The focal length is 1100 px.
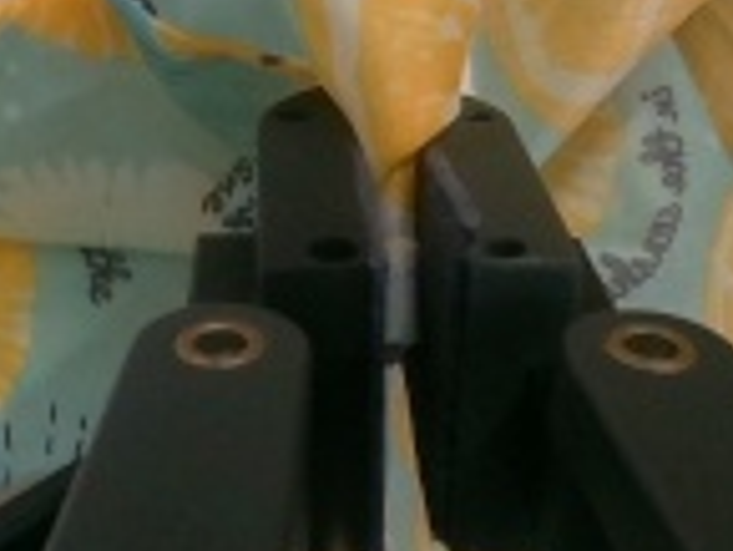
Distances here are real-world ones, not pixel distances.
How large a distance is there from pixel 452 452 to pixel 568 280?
17 mm

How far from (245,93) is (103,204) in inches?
0.88

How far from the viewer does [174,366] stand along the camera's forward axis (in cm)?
7.4

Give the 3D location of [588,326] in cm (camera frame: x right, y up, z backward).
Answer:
(1.6, -0.4, -8.0)

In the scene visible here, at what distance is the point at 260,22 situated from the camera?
10.5cm

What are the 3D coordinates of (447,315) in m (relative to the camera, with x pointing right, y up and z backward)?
(0.006, -0.003, -0.088)

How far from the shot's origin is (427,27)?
102 millimetres

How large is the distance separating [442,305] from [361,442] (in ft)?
0.041

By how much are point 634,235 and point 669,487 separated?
0.089 meters

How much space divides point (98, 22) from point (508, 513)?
6.8cm

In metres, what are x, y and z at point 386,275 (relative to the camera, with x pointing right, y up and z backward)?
(0.002, 0.000, -0.092)

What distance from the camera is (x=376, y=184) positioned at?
104 mm

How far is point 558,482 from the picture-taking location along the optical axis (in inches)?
3.15

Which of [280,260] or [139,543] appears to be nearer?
[139,543]

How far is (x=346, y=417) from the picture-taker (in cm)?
8.8

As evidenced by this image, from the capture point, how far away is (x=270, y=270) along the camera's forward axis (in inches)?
3.30

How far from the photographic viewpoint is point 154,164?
125 millimetres

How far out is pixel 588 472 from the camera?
0.238 feet

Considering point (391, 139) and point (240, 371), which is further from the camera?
point (391, 139)
